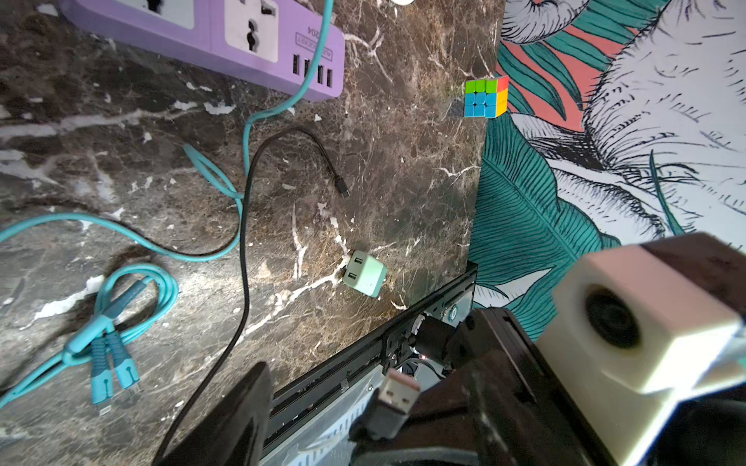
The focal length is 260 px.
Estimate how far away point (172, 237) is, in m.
0.174
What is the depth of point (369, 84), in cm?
28.5
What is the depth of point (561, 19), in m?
0.539
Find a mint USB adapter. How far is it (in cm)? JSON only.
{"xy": [363, 278], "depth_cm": 29.6}
